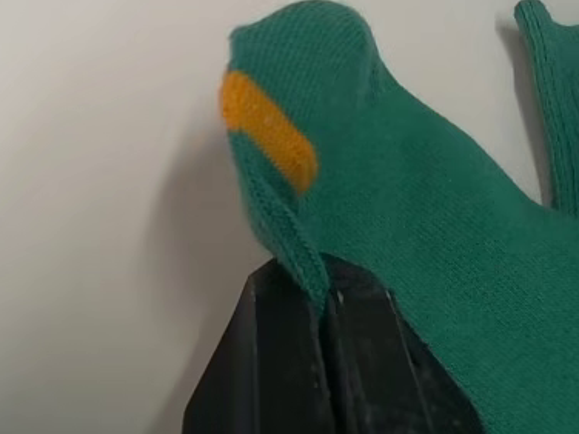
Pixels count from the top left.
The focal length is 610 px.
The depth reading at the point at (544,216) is 119 mm.
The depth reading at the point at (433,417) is 63 mm.
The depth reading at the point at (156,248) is 105 mm.
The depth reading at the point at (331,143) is 107 mm.
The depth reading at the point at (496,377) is 98 mm.
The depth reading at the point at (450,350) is 99 mm.
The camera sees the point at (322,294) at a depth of 80 mm.
